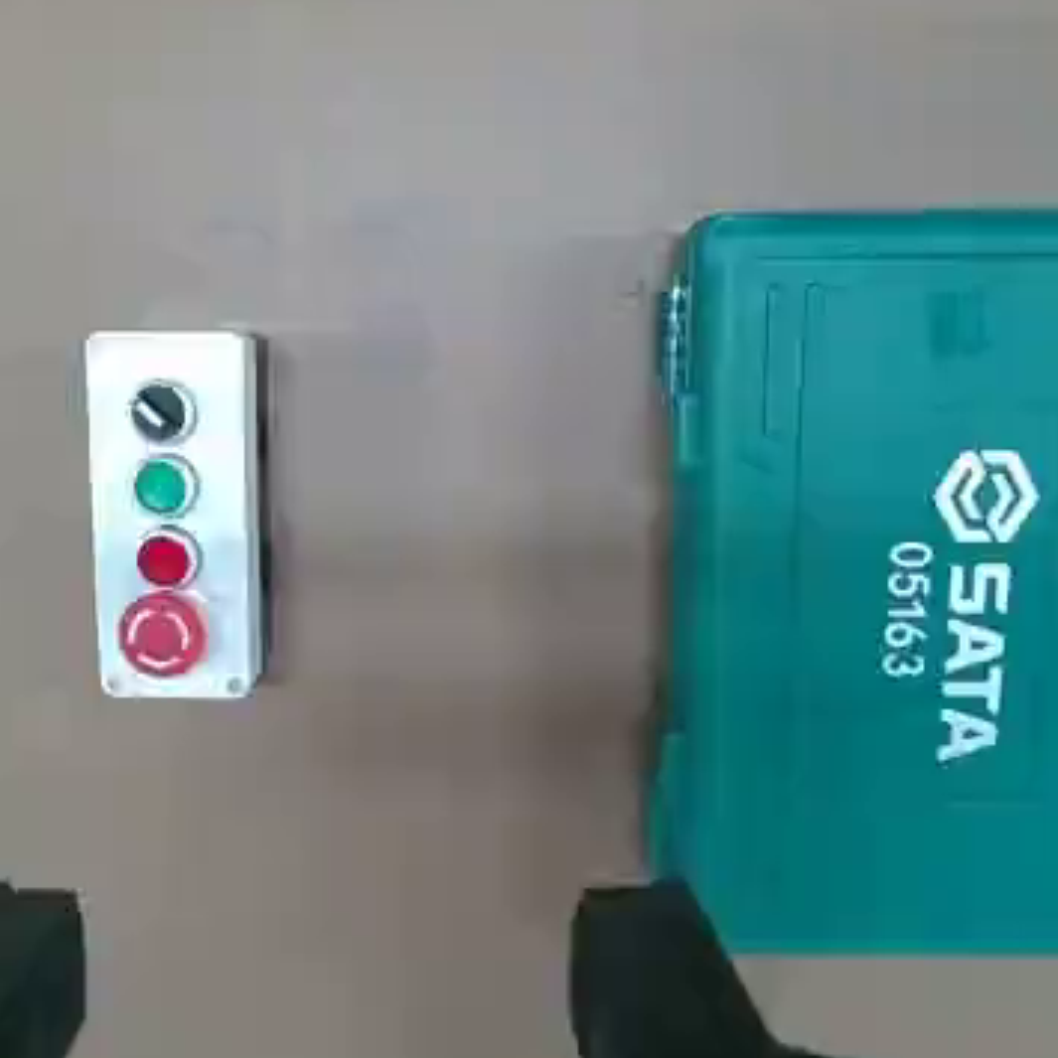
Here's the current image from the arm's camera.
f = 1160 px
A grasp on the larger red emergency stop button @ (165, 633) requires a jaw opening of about 38 mm.
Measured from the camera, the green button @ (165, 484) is 515 mm away.
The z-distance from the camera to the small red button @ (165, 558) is 520 mm.
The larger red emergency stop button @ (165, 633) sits 522 mm from the camera.
